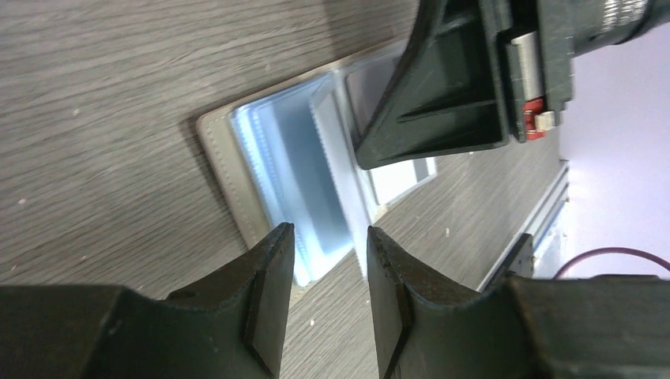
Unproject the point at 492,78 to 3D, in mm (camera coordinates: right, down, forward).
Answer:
(69, -50, 149)

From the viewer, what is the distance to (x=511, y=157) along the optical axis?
394 mm

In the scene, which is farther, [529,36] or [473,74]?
[473,74]

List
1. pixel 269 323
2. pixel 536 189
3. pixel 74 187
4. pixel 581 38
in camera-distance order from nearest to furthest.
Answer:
pixel 269 323
pixel 74 187
pixel 581 38
pixel 536 189

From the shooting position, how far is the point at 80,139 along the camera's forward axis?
11.5 centimetres

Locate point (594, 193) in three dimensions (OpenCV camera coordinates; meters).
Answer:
(0.436, 0.004, 0.568)

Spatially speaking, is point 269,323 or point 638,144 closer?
point 269,323

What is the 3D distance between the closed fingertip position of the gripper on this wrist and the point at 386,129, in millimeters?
66

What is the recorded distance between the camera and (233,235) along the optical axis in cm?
15.9

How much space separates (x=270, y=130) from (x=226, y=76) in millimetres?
30

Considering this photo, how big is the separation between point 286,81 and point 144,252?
0.097 m

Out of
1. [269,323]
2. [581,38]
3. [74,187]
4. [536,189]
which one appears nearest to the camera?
[269,323]

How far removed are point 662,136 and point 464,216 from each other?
383mm

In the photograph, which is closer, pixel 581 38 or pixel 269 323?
pixel 269 323

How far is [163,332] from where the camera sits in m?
0.043

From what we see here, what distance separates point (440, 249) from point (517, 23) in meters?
0.197

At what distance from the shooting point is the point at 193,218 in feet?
0.476

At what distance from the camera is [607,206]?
56.4 centimetres

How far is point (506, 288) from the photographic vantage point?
3.6cm

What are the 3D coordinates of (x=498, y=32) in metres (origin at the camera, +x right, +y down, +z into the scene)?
(0.067, -0.065, 0.138)

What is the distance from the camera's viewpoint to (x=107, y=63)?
4.64 inches

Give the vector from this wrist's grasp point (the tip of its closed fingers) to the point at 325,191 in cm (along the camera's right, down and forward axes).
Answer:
(-0.2, -1.8, 3.0)

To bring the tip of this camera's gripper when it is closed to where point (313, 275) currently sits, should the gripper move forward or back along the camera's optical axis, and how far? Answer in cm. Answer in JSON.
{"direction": "forward", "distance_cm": 3.0}

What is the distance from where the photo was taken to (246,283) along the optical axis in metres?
0.082

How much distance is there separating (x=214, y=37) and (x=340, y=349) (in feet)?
0.627

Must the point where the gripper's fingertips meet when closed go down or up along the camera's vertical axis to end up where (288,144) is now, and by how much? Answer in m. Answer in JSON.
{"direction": "up", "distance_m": 0.040}

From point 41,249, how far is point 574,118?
2.120 feet
